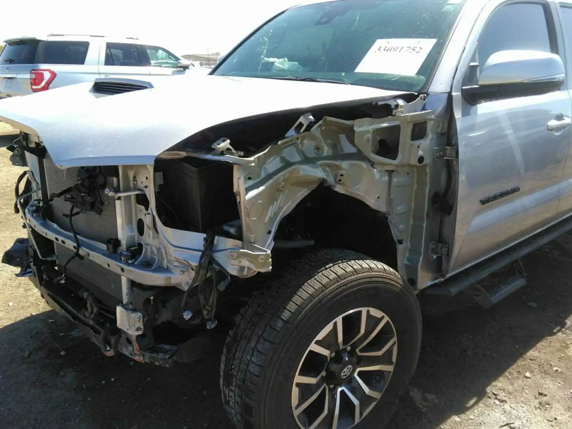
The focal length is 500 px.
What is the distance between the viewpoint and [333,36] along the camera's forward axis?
304cm

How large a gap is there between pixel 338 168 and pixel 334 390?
0.99 m

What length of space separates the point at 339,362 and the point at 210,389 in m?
0.95

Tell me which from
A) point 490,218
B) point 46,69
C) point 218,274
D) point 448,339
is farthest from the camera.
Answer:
point 46,69

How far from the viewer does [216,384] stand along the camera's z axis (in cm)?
287

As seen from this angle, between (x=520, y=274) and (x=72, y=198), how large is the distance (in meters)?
2.80

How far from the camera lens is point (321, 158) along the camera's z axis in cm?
214

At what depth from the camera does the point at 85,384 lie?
283 cm

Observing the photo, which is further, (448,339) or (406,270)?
(448,339)

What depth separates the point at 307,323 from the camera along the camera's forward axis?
1997 millimetres

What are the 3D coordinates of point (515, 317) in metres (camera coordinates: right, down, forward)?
(1.69, 0.76, 3.70)

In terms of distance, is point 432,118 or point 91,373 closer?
point 432,118

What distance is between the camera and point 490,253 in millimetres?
3086

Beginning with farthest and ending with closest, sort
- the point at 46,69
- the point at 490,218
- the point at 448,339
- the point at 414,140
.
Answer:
the point at 46,69, the point at 448,339, the point at 490,218, the point at 414,140

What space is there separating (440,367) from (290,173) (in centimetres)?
180

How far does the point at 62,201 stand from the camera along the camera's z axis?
8.30 feet

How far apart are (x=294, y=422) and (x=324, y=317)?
0.47m

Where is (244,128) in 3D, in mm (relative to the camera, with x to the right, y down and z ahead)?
(-188, -389, 2278)

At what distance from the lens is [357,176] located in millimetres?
2251

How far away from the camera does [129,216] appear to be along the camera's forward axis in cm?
208

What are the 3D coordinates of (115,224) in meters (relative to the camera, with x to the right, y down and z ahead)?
(-0.74, 0.04, 2.18)

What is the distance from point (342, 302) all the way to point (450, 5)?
5.77 feet

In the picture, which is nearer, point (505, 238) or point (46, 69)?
point (505, 238)
